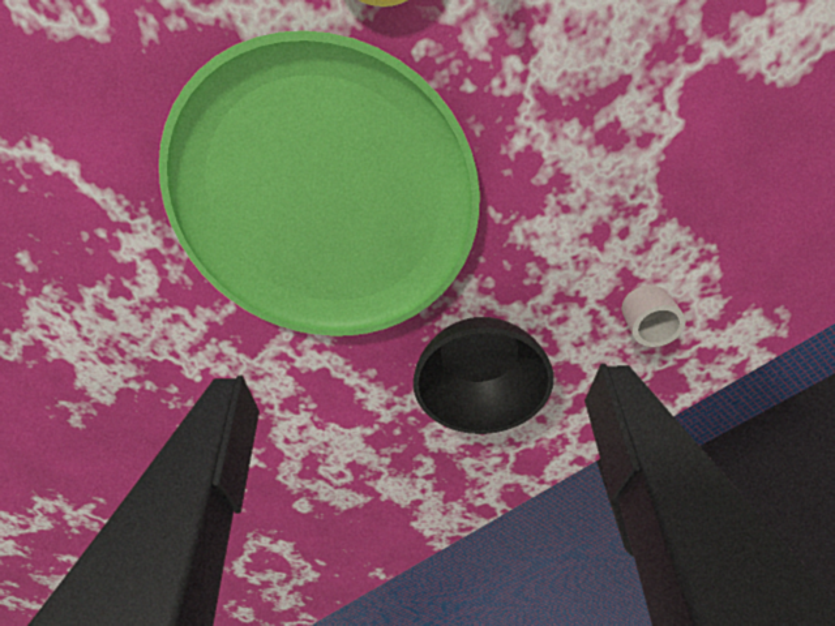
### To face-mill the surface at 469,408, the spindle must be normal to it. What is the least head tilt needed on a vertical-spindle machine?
approx. 66°

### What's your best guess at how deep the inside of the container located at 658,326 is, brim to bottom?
approx. 0.9 inches

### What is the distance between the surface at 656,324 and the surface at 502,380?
approx. 4.5 inches

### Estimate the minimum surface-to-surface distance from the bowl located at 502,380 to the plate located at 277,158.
approx. 0.7 inches

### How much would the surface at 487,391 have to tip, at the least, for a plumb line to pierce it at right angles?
approx. 56°

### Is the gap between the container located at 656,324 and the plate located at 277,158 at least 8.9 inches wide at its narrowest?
no

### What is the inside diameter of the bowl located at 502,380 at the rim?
approx. 3.5 inches

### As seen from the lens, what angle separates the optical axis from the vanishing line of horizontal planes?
approx. 56°

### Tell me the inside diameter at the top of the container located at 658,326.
approx. 1.0 inches

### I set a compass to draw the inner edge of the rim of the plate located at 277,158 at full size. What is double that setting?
approx. 7.2 inches

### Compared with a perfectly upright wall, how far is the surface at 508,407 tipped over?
approx. 21°

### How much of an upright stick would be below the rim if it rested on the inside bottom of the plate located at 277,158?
approx. 0.4 inches

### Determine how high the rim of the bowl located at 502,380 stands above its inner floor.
approx. 1.4 inches

